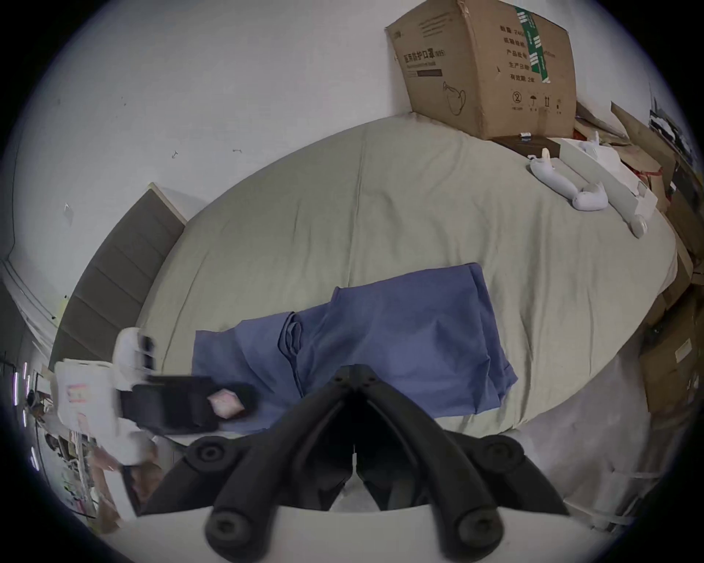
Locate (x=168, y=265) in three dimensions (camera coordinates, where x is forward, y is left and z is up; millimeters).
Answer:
(703, 829, 76)

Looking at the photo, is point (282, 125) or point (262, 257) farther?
point (282, 125)

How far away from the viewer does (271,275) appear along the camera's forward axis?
0.363m

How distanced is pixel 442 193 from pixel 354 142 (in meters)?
0.511

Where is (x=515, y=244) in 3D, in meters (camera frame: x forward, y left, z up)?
(0.235, -0.234, 0.053)

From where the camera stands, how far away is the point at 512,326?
18.4 centimetres

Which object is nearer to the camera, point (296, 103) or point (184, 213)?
point (296, 103)

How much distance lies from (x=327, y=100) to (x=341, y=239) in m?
0.883

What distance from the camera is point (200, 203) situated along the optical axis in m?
0.990

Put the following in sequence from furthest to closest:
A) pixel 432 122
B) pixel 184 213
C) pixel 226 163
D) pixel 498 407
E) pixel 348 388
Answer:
pixel 184 213
pixel 226 163
pixel 432 122
pixel 498 407
pixel 348 388

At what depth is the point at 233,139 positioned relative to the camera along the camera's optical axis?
2.564 feet

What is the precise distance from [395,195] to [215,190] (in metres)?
1.108

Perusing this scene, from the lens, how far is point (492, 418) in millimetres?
145

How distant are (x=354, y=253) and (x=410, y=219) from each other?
0.110 meters

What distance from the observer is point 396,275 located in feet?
0.896

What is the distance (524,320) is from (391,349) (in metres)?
0.159

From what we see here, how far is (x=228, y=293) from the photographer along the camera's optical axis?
1.245 feet

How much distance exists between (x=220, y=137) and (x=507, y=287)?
1.257m

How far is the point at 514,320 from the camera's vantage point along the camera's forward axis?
0.610 feet

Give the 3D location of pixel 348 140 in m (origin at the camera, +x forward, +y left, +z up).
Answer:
(0.707, 0.013, 0.564)

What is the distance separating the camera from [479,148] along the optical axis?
405mm

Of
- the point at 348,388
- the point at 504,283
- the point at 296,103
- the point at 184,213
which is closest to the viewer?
the point at 348,388

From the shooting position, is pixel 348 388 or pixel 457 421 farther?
pixel 457 421
